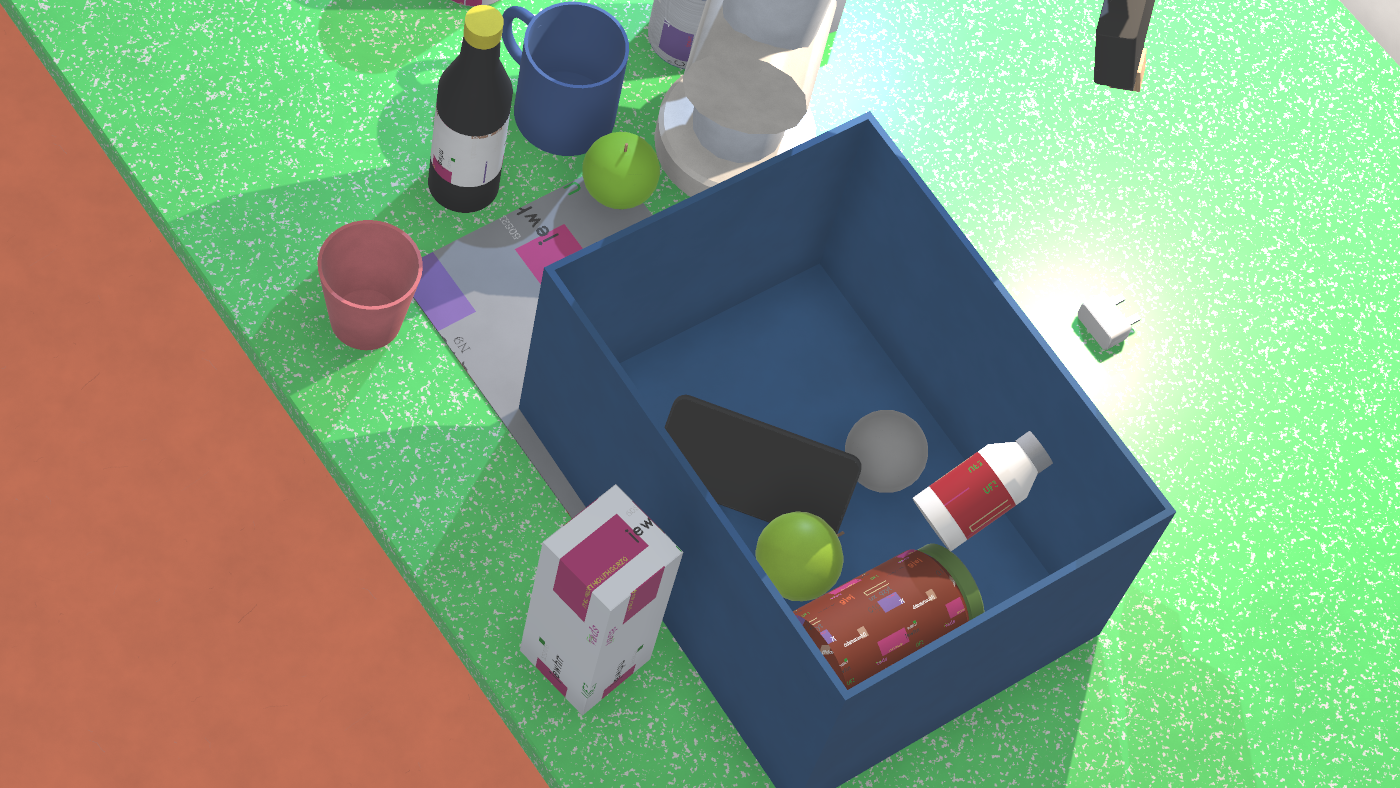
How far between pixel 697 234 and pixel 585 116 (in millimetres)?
222

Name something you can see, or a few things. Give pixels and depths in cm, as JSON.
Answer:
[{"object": "jar", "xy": [891, 611], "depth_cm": 215.1}, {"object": "ball", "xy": [888, 450], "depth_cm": 232.0}]

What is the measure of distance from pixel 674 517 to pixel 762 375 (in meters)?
0.271

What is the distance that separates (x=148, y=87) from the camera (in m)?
2.467

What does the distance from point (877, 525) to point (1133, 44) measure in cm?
44.6

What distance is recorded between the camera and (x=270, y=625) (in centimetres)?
320.2

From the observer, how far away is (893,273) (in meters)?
2.361

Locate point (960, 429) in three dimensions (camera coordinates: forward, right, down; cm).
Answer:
(238.0, 21.2, 2.9)

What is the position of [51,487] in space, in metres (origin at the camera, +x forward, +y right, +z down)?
(3.245, -0.718, 0.104)

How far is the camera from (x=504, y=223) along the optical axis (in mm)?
2449

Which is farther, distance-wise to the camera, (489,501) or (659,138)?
(659,138)

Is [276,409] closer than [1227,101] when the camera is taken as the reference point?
No

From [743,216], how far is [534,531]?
0.298 metres

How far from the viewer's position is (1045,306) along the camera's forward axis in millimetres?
2487

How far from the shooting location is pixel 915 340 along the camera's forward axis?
2379 mm

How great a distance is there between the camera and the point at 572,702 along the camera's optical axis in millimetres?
2246

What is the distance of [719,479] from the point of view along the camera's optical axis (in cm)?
233.3

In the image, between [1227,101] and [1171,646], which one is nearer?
[1171,646]
